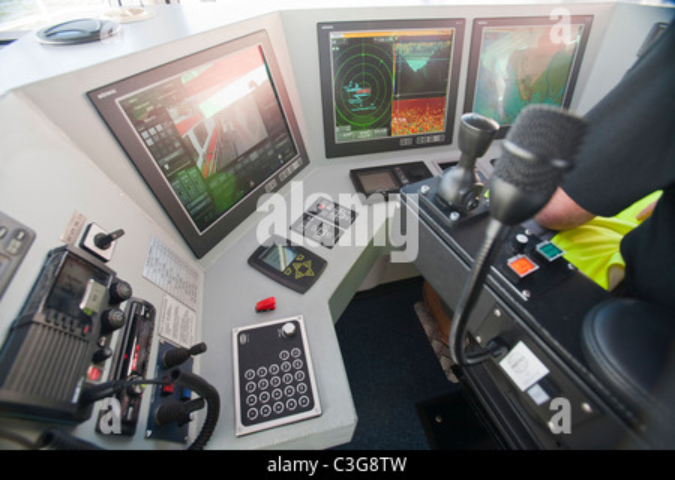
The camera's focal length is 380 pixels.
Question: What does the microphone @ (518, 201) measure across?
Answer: Around 2.0 inches

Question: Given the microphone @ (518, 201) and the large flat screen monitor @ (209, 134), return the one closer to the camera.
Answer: The microphone

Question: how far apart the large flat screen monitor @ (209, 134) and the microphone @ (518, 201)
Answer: Around 22.1 inches

